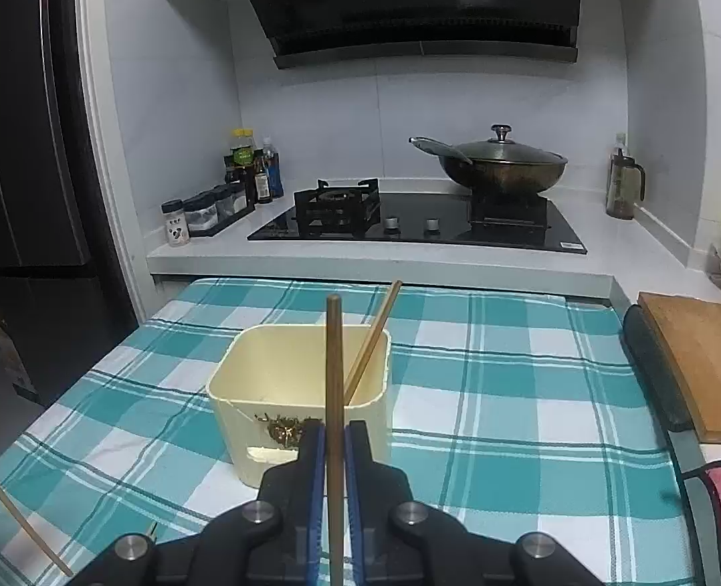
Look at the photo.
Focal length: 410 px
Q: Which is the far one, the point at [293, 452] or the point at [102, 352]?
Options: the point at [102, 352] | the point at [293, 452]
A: the point at [102, 352]
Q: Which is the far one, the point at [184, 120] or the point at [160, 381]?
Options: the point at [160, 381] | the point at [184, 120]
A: the point at [184, 120]
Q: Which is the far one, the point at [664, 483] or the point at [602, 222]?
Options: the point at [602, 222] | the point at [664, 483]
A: the point at [602, 222]
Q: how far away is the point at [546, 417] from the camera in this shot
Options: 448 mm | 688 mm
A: 448 mm
